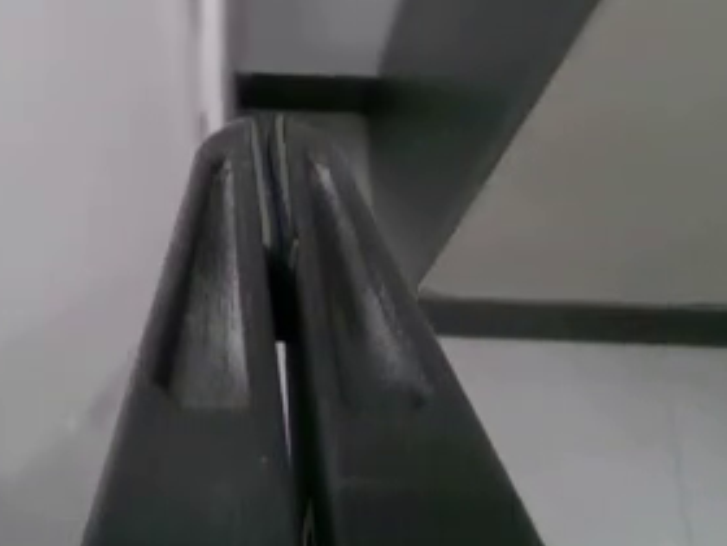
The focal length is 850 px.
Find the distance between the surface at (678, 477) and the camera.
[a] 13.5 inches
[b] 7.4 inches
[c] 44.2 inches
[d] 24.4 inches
c

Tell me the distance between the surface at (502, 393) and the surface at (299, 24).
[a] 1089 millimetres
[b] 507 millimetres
b

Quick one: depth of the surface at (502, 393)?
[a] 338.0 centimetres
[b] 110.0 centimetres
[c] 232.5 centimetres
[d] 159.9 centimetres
b

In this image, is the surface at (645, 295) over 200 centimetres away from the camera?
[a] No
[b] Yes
a

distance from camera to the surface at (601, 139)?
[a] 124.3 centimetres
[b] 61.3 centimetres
b

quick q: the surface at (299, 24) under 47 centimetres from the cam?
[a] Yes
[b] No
b

